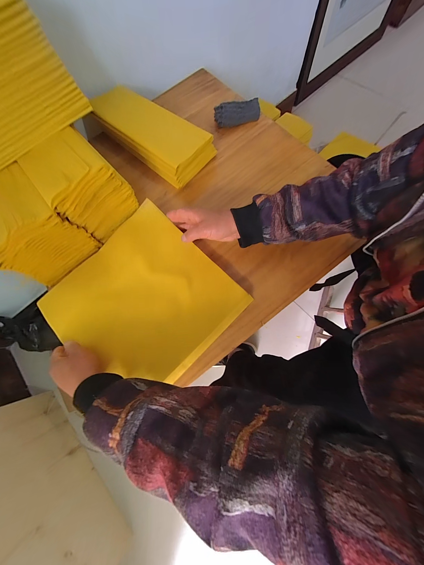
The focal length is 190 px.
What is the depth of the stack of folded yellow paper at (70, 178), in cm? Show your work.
Opposite edges: (38, 144), (118, 226)
Actual size ≈ 22.9 cm
Size in the image = √((118 - 38)² + (226 - 144)²) = 115 px
Distance = focal length × actual size / size in the image = 190 × 22.9 / 115 = 37.8 cm
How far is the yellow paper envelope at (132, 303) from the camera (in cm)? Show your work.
Opposite edges: (174, 225), (62, 343)
Actual size ≈ 31.6 cm
Size in the image = √((174 - 62)² + (343 - 225)²) = 163 px
Distance = focal length × actual size / size in the image = 190 × 31.6 / 163 = 36.8 cm
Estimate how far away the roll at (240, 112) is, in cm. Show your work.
Opposite edges: (214, 116), (260, 110)
Actual size ≈ 11.8 cm
Size in the image = √((260 - 214)² + (116 - 110)²) = 46 px
Distance = focal length × actual size / size in the image = 190 × 11.8 / 46 = 48.7 cm
